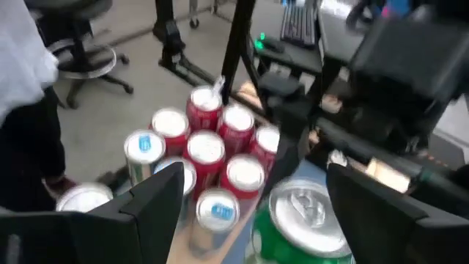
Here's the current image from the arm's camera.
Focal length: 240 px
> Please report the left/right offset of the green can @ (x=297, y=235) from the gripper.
Right by 0.020 metres.
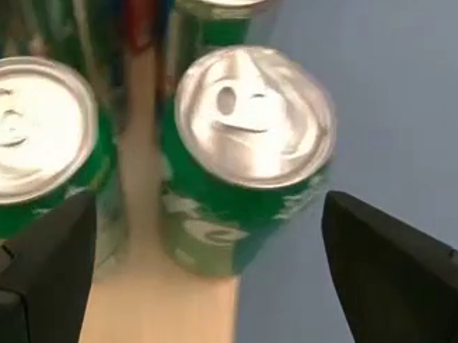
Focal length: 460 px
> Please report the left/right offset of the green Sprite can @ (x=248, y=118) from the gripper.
Right by 0.014 metres.
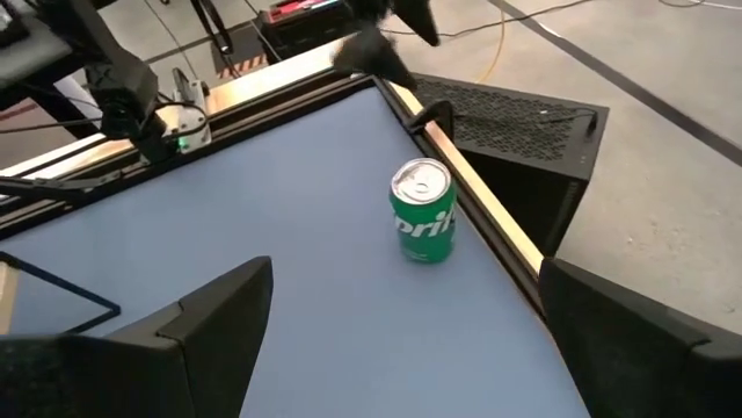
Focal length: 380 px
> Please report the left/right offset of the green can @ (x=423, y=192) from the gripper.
Right by 0.034 metres.
